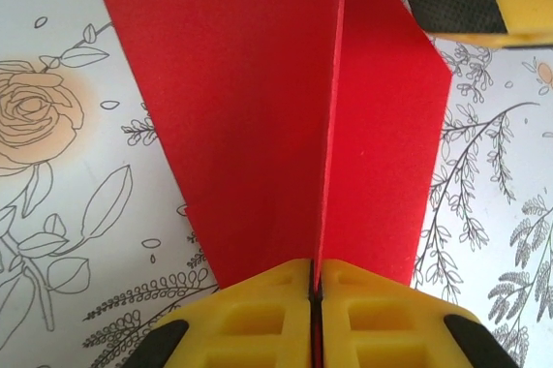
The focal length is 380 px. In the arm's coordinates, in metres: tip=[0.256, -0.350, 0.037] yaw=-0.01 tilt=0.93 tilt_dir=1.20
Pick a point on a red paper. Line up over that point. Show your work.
Red paper: at (248, 79)
Spot straight below the gripper: (285, 279)
Gap right in the picture ≈ -0.017 m
Gap up in the picture ≈ 0.062 m
Picture right, in the arm's axes = (cos(yaw), sin(yaw)) = (cos(-0.01), sin(-0.01)) = (1.000, -0.010)
Picture up, in the arm's axes = (-sin(yaw), cos(yaw)) = (0.010, 1.000)
Move = gap right * picture right + gap up * picture up = -0.017 * (1.000, -0.010) + 0.062 * (0.010, 1.000) = (-0.016, 0.062) m
Target = tip + move = (0.256, -0.350) + (-0.016, 0.062) = (0.240, -0.288) m
Length of the move = sqrt((-0.016)^2 + 0.062^2) = 0.064 m
Lined up to begin with (within 0.02 m)? 0.064 >= 0.02, so no
